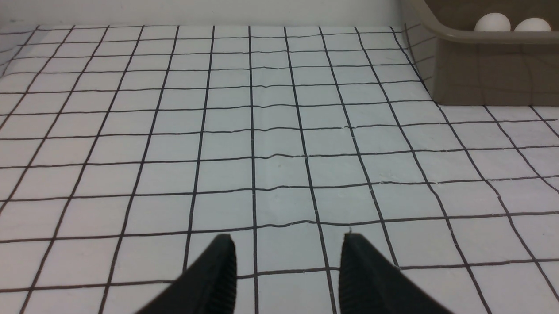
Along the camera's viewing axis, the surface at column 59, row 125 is 39 cm out.
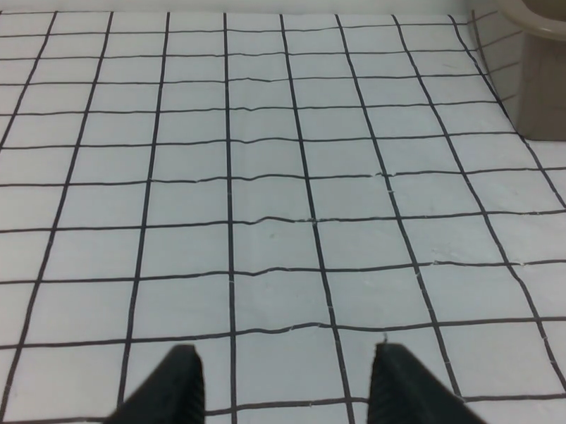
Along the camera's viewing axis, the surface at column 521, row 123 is 41 cm out.
